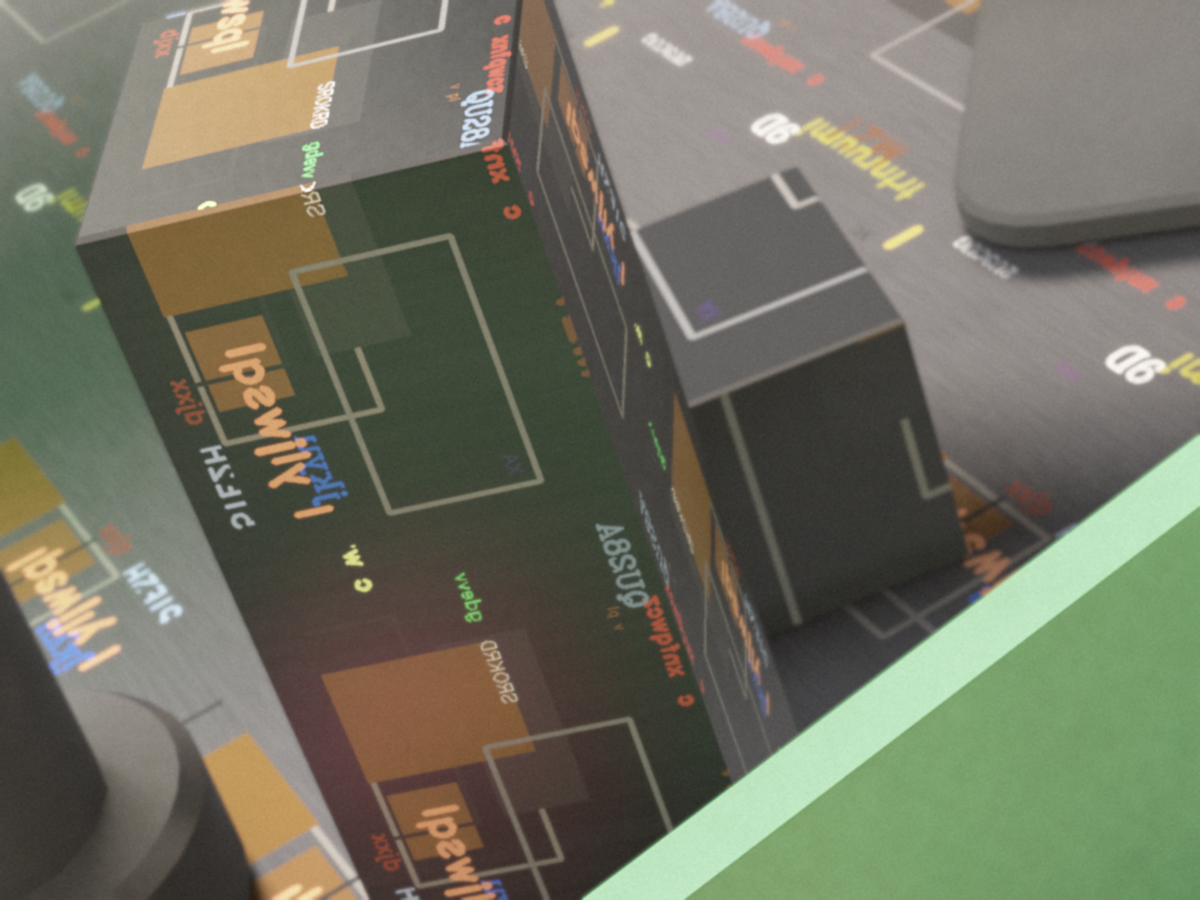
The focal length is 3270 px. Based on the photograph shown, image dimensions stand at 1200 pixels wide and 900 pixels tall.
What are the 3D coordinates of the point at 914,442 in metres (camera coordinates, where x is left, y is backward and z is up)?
(-0.065, -0.677, 0.002)

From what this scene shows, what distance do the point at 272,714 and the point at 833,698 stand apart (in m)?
0.130

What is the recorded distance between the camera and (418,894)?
563 millimetres

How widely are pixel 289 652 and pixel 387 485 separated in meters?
0.038

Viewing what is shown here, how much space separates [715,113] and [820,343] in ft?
0.743

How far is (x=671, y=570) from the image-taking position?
531 mm

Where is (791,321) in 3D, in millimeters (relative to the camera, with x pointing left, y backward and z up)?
(-39, -671, 26)

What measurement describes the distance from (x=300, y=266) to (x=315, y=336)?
13 millimetres

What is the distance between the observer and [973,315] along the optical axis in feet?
2.517

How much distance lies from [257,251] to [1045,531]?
0.852 feet

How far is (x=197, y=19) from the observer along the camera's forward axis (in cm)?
53.5

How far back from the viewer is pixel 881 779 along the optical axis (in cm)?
47.5

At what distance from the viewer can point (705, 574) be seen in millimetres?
563

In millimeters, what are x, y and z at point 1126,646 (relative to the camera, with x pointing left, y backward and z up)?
(-80, -497, -30)

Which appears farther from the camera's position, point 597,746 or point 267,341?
point 597,746

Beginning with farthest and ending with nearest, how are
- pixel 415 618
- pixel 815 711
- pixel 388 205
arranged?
pixel 815 711 → pixel 415 618 → pixel 388 205

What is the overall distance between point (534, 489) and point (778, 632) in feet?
0.631

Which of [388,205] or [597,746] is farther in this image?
[597,746]

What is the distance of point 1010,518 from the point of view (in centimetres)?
70.3

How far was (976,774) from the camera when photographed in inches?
19.15

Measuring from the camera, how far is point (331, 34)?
51.6 cm

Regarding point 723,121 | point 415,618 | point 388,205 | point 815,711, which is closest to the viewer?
point 388,205
